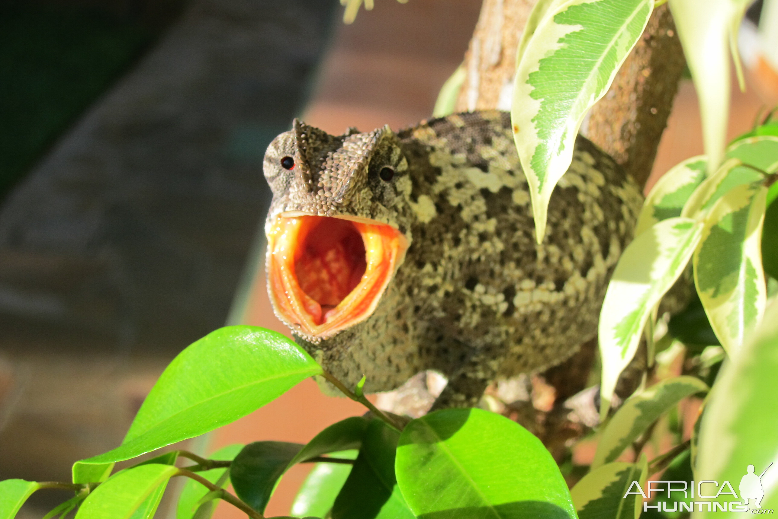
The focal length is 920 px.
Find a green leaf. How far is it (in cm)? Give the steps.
Position in the image: (213, 387)
Opposite edges: (80, 461), (292, 342)
Size in the image = sqrt((292 - 80)^2 + (461 - 342)^2) = 243 px
Real size ≈ 5.4 cm
Distance from the camera = focal length * real size / size in the image = 920 * 5.4 / 243 = 20.4 cm
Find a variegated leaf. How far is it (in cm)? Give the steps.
Position in the image: (640, 292)
Opposite edges: (603, 413), (678, 217)
Size in the image = sqrt((678 - 603)^2 + (413 - 217)^2) = 210 px
Real size ≈ 5.1 cm
Distance from the camera = focal length * real size / size in the image = 920 * 5.1 / 210 = 22.3 cm
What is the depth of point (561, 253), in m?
0.265
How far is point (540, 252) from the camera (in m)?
0.262
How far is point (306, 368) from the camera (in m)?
0.198
